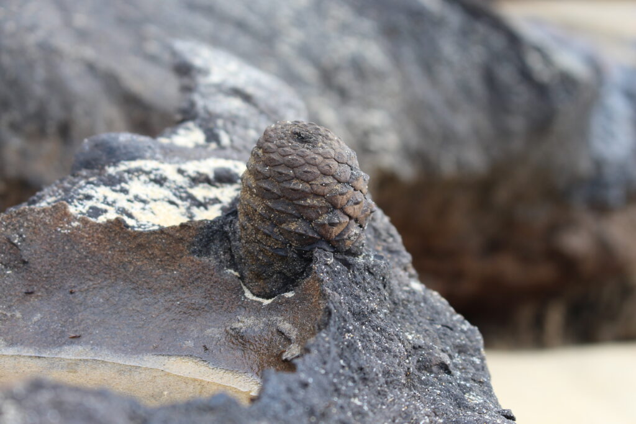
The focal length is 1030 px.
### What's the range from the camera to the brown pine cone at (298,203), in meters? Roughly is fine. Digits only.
0.40

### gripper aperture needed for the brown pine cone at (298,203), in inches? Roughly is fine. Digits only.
2

